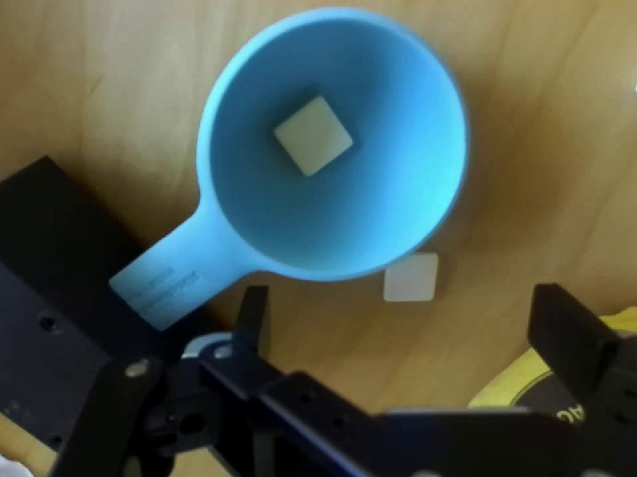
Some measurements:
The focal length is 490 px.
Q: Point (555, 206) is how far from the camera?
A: 169 millimetres
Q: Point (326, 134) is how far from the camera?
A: 151 millimetres
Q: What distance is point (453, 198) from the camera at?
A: 131 millimetres
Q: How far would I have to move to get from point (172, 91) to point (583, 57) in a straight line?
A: 127 millimetres
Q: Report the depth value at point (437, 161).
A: 134 millimetres
